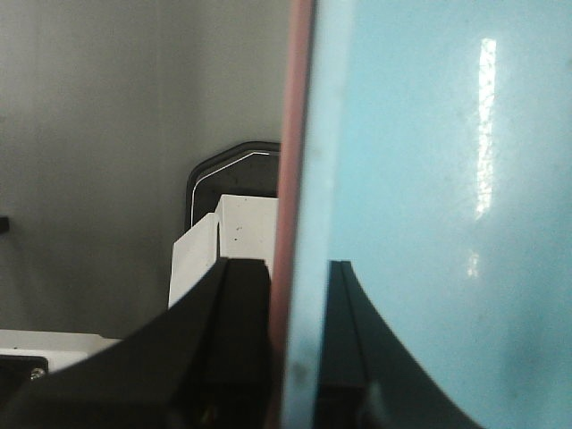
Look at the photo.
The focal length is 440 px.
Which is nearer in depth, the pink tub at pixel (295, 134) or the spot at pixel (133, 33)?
Going with the pink tub at pixel (295, 134).
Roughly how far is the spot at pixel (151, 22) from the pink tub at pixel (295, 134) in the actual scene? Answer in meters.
1.032 meters or so.
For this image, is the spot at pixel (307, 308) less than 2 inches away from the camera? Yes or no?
No
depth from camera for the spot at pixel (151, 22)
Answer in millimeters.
I'd estimate 1008 millimeters.
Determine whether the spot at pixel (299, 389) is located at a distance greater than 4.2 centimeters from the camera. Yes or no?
Yes
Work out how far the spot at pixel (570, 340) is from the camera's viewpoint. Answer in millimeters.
204 millimeters, roughly.
